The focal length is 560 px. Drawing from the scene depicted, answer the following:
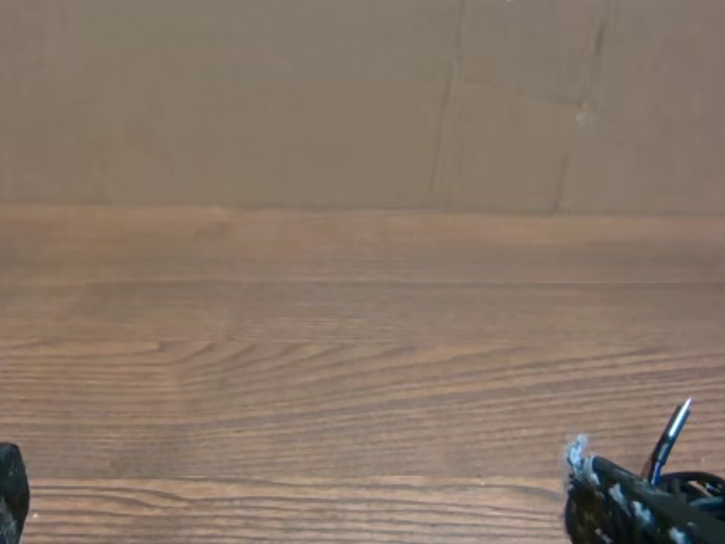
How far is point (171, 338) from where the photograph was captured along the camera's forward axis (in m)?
0.392

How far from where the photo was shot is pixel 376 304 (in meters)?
0.454

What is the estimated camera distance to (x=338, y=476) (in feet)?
0.984

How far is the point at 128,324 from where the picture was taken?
0.402 m

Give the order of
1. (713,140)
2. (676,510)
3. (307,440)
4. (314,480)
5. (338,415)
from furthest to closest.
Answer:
(713,140) → (338,415) → (307,440) → (314,480) → (676,510)

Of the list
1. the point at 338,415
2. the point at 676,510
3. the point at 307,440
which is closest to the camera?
the point at 676,510

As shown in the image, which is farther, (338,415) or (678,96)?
(678,96)

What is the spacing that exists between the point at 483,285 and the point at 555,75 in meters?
0.247

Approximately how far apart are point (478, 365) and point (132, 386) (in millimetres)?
235

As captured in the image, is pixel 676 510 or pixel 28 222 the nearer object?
pixel 676 510

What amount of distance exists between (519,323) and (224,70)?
1.206 ft

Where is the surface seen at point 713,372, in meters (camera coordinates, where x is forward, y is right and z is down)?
(0.412, 0.245, 0.071)

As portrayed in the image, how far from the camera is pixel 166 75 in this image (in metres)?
0.541

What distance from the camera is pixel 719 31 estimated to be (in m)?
0.586

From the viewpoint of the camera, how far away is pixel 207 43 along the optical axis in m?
0.532

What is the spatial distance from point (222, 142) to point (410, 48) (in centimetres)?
21.3

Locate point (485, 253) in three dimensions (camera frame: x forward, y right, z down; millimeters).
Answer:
(550, 116, -18)

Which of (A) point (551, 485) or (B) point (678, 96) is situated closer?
(A) point (551, 485)

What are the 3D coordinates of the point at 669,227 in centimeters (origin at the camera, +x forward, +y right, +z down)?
(63.6, 33.1, -4.8)

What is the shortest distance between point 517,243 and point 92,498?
1.466 ft

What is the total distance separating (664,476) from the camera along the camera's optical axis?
1.017 feet

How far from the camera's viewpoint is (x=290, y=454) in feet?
1.015

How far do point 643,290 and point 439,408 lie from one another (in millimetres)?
259
